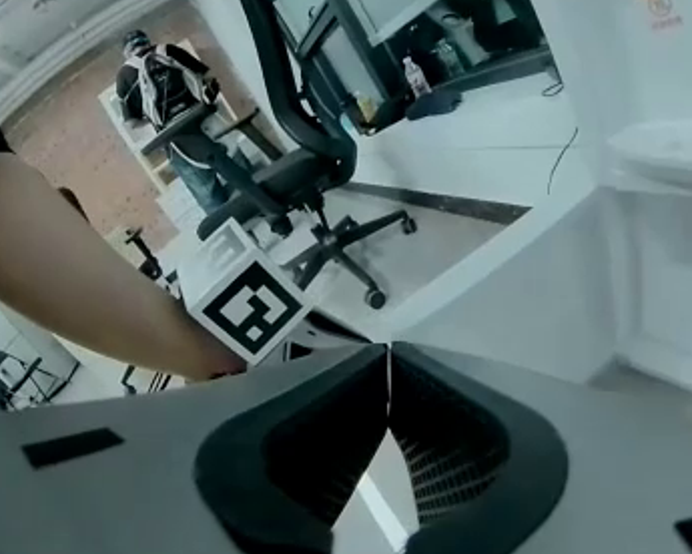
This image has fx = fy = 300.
How far does the camera sit from pixel (227, 95), in metres? Approximately 2.603 meters
How far from the camera would you say pixel (454, 217) is, in metres? Approximately 1.073 meters
Camera-to-pixel (514, 179) range, in metres? Approximately 0.723 meters
What distance is there between pixel (227, 73) and pixel (454, 217), in metres? Approximately 2.816 meters
I'm trying to figure out if pixel (227, 73) or pixel (646, 388) is closer to the camera. Which? Pixel (646, 388)
